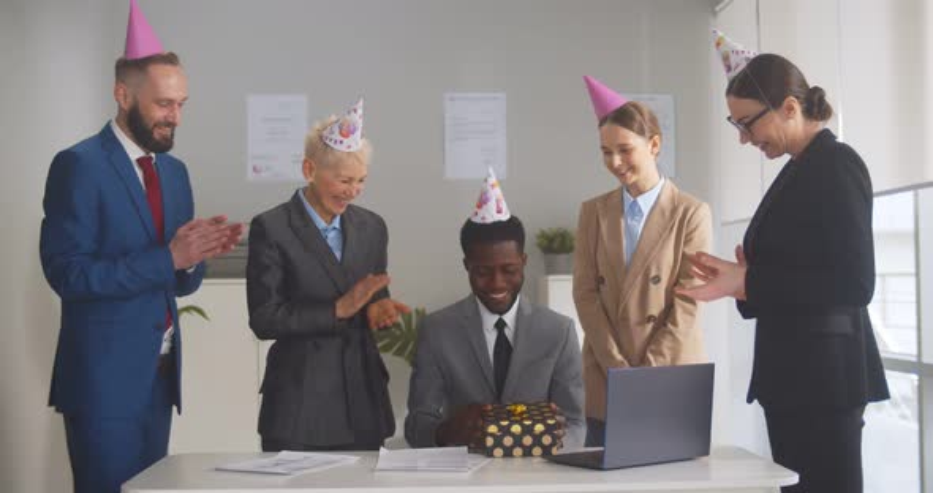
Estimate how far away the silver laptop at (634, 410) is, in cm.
209.8
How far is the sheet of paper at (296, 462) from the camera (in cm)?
216.2
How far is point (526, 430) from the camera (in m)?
2.24
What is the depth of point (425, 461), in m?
2.15
